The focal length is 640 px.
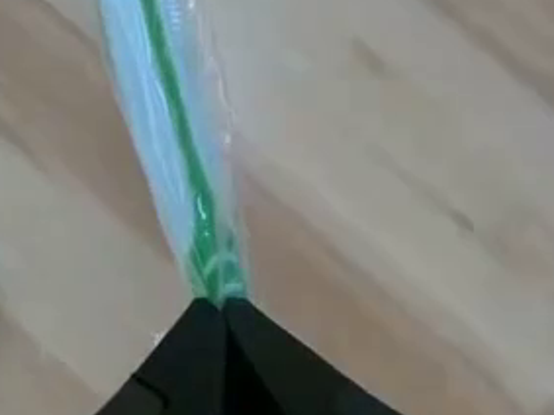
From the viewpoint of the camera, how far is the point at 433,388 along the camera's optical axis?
0.644ft

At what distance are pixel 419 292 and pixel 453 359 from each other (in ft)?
0.071

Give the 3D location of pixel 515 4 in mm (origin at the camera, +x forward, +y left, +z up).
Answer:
(208, -70, 61)

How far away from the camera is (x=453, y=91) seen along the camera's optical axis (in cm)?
20.3

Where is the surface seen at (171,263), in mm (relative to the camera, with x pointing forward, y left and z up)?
(186, 32, -17)

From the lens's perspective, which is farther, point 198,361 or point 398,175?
point 398,175

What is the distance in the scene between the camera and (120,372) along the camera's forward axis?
0.597 ft

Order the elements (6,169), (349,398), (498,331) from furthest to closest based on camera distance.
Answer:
1. (498,331)
2. (6,169)
3. (349,398)

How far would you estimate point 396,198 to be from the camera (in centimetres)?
19.9

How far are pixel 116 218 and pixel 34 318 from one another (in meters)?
0.038

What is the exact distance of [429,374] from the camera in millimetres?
196

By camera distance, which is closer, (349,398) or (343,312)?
(349,398)

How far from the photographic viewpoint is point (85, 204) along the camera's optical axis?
183 mm

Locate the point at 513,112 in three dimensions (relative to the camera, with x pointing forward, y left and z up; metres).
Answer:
(0.206, -0.069, 0.028)

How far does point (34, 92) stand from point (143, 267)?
0.062 meters

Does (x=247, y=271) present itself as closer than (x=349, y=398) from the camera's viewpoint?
No

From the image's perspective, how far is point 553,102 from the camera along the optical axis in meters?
0.208

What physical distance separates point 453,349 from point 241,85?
0.327 feet

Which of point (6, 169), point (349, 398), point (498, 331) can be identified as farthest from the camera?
point (498, 331)

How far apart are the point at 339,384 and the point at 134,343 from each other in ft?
0.394

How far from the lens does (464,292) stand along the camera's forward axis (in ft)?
0.655

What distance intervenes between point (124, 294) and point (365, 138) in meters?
0.086

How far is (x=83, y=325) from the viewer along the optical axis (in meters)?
0.181
